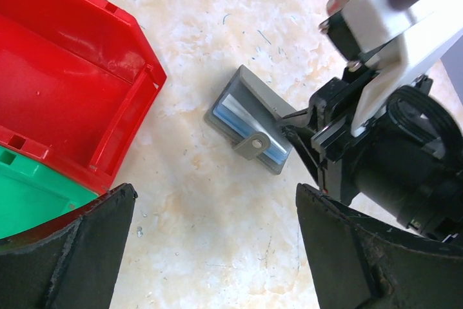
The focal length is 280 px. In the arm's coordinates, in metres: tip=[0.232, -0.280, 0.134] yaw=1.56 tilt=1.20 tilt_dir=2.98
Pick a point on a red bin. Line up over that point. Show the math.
Red bin: at (33, 84)
Spot straight below the gripper: (167, 211)
Error right in the image ≈ -0.123 m
Error up in the image ≈ 0.102 m
Image right, in the arm's axes = (cos(yaw), sin(yaw)) = (cos(1.56), sin(1.56)) = (0.011, 1.000)
Image up, in the arm's axes = (-sin(yaw), cos(yaw)) = (-1.000, 0.011)
Move = error right · image right + error up · image up = -0.123 · (0.011, 1.000) + 0.102 · (-1.000, 0.011) = (-0.103, -0.122) m
Goal = tip + move = (0.232, -0.280) + (-0.103, -0.122) = (0.129, -0.402) m
Distance to move = √((-0.103)² + (-0.122)²) = 0.160 m
Already lined up (within 0.02 m)? 0.160 ≥ 0.02, so no
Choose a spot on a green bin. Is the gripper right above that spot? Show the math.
Green bin: at (0, 200)
Spot straight below the gripper: (167, 211)
Error right in the image ≈ -0.130 m
Error up in the image ≈ 0.004 m
Image right, in the arm's axes = (cos(yaw), sin(yaw)) = (cos(1.56), sin(1.56)) = (0.011, 1.000)
Image up, in the arm's axes = (-sin(yaw), cos(yaw)) = (-1.000, 0.011)
Move = error right · image right + error up · image up = -0.130 · (0.011, 1.000) + 0.004 · (-1.000, 0.011) = (-0.005, -0.130) m
Goal = tip + move = (0.232, -0.280) + (-0.005, -0.130) = (0.227, -0.410) m
Distance to move = √((-0.005)² + (-0.130)²) = 0.130 m
Lined up (within 0.02 m)? 0.130 ≥ 0.02, so no
